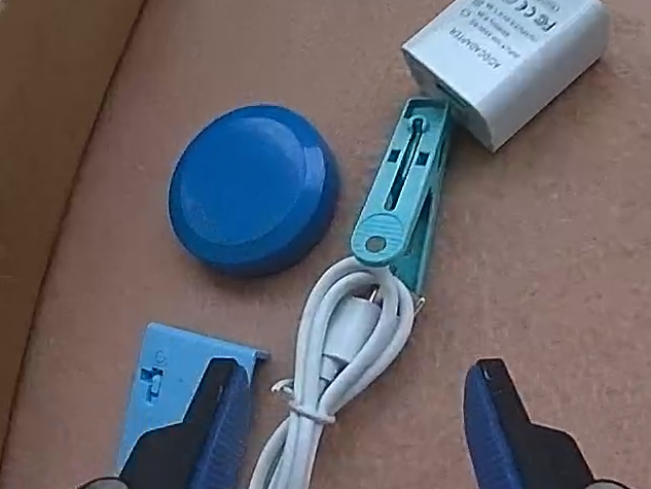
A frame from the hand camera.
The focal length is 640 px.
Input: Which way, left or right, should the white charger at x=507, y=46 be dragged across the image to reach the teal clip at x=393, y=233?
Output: Left.
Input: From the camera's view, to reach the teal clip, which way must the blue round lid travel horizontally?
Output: Right.
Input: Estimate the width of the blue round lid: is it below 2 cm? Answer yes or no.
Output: No.
